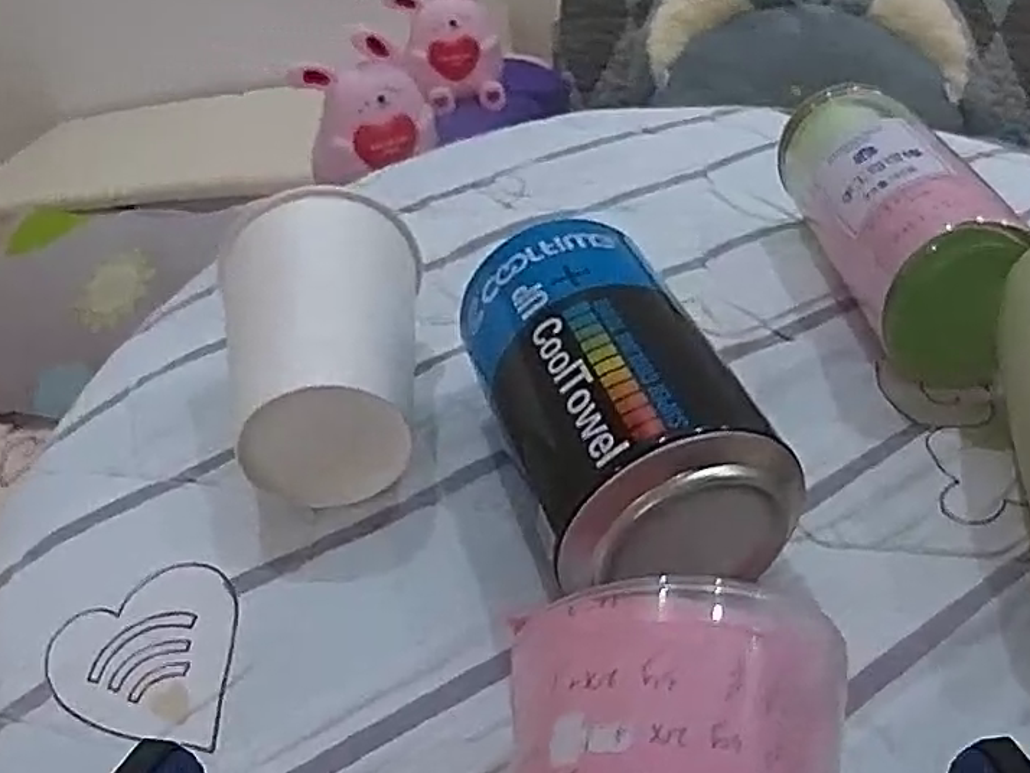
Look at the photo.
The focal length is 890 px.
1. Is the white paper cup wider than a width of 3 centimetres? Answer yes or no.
yes
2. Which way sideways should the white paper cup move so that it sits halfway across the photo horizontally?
right
